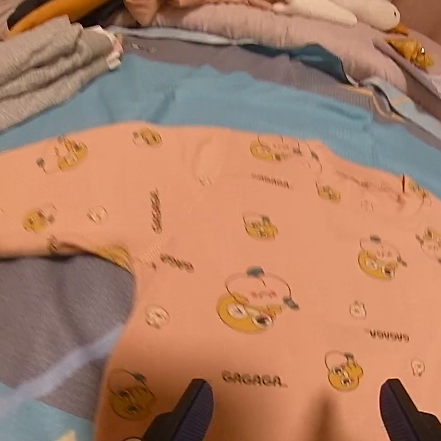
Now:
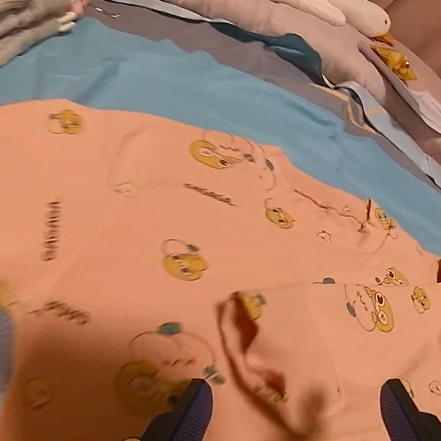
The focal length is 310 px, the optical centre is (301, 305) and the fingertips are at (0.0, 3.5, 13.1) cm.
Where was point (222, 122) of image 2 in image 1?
[269, 126]
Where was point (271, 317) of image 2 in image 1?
[331, 261]
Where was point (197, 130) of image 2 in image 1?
[253, 135]
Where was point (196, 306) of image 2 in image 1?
[274, 257]
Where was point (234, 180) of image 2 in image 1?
[289, 169]
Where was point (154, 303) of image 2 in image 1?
[242, 255]
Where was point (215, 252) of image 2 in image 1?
[282, 221]
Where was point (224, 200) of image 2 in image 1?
[283, 185]
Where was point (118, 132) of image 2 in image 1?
[191, 141]
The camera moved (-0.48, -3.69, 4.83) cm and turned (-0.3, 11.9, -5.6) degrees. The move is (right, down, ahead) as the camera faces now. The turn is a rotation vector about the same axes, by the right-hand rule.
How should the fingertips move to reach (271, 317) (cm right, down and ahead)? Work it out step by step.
In image 1: (331, 261)
Lens distortion: small
With the camera's turn undone = (331, 261) rotated by (0.3, -11.9, 5.6) degrees = (271, 259)
Shift in y = 259 − 317 = -58 px
Pixels from centre = 259 − 305 = -46 px
Depth = (focal length × move down − pixels from centre × move ahead) / shift = (310 × (-3.69) − (-46) × 4.83) / (-58) = (-1143.9 − (-222.18)) / (-58) = -921.72 / (-58) = 15.9 cm
Right of the camera = (x − centre x) × depth / focal length = (271 − 301) × 15.9 / 310 = -1.5 cm
Down from the camera = (y − centre y) × depth / focal length = (317 − 305) × 15.9 / 310 = 0.6 cm
Offset = (right, down, depth) − fingertips = (-1.5, 0.6, 15.9) − (0.0, 3.5, 13.1) = (-1.5, -2.9, 2.8) cm
Between the fingers? no
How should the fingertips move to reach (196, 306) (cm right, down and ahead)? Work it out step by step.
In image 1: (274, 257)
Lens distortion: small
With the camera's turn undone = (274, 257) rotated by (0.3, -11.9, 5.6) degrees = (212, 248)
Shift in y = 248 − 306 = -58 px
Pixels from centre = 248 − 305 = -57 px
Depth = (focal length × move down − pixels from centre × move ahead) / shift = (310 × (-3.69) − (-57) × 4.83) / (-58) = (-1143.9 − (-275.31)) / (-58) = -868.59 / (-58) = 15.0 cm
Right of the camera ≈ -5.2 cm
Down from the camera ≈ 0.1 cm
Offset = (right, down, depth) − fingertips = (-5.2, 0.1, 15.0) − (0.0, 3.5, 13.1) = (-5.2, -3.4, 1.9) cm
Between the fingers? no
